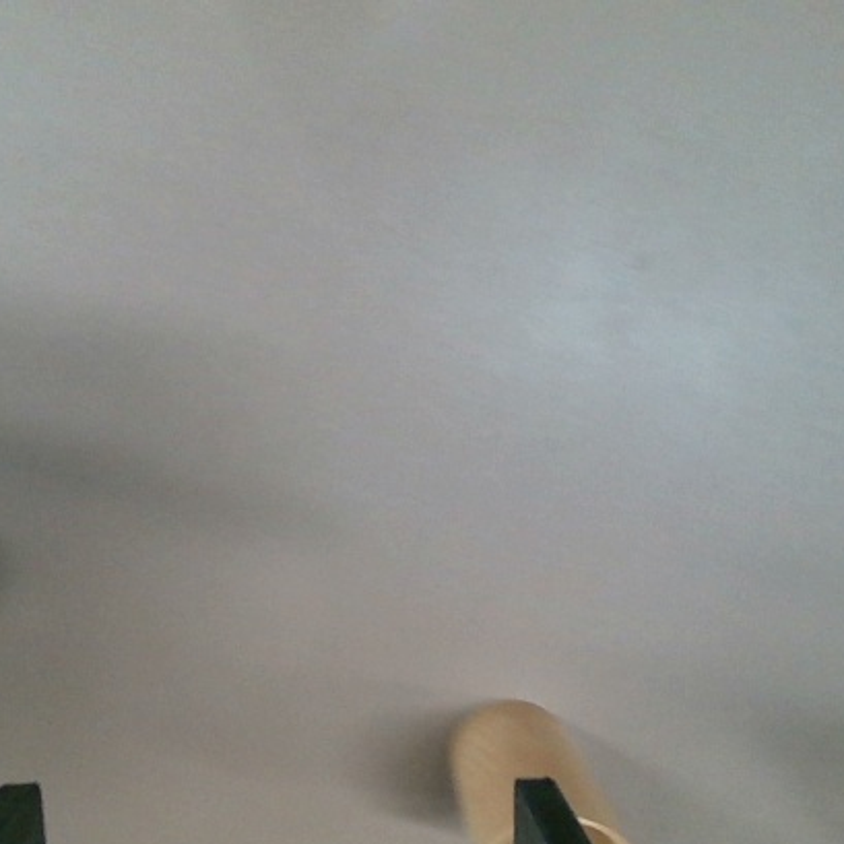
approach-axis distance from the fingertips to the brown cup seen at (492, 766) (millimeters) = 295
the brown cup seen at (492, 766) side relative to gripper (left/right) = right
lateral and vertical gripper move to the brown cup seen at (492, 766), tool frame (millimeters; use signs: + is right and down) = [107, 135]
